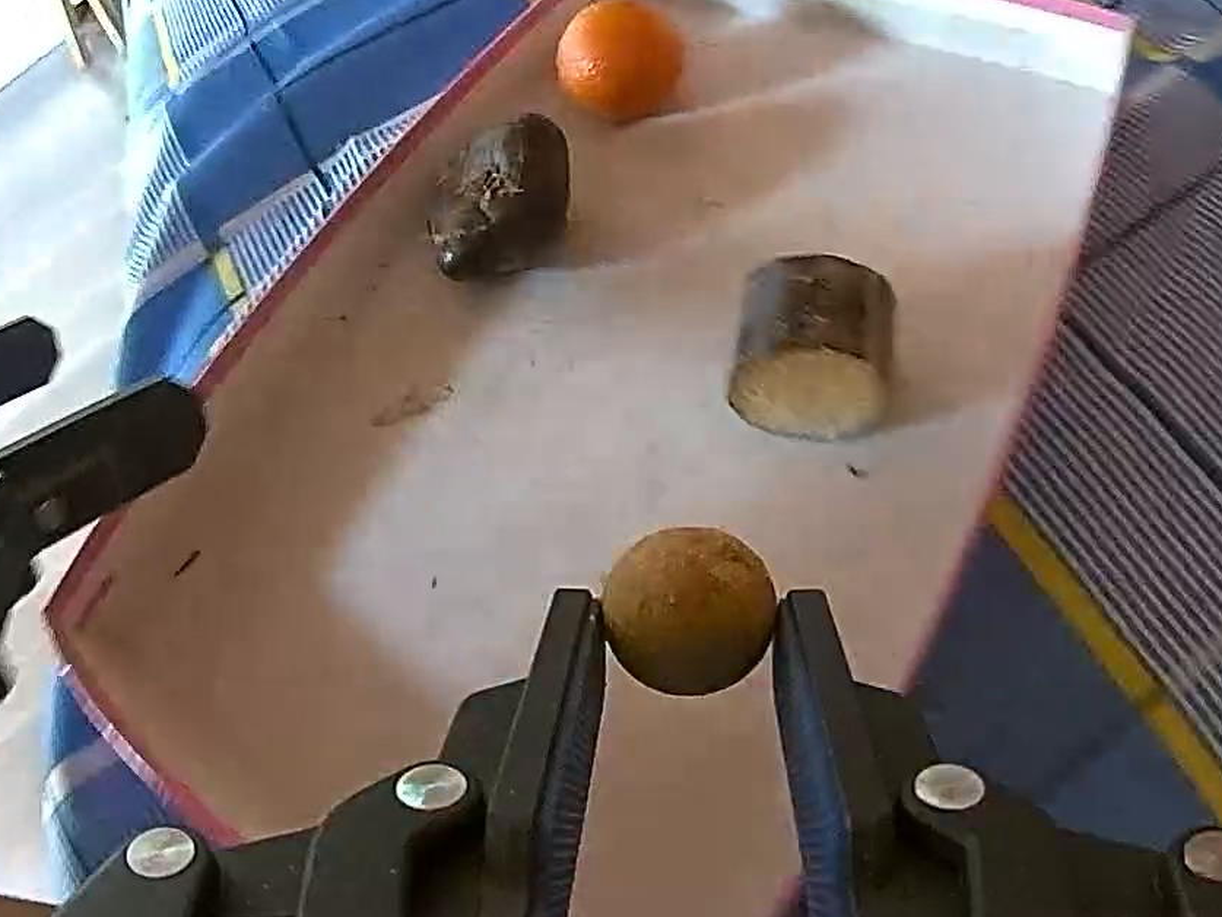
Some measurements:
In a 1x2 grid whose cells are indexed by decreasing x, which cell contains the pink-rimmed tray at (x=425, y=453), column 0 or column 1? column 1
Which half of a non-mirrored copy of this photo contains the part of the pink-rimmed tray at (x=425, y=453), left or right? left
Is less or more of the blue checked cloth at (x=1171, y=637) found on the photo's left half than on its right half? less
